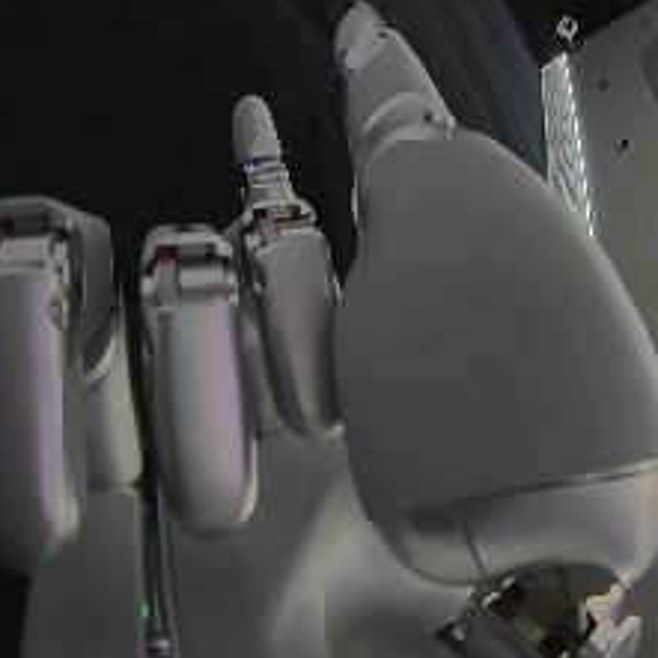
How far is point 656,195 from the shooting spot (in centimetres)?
140.5

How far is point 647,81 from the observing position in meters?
1.595

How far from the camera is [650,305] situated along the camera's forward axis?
1.308m

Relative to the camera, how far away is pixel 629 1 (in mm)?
1822

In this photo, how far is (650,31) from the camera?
65.18 inches
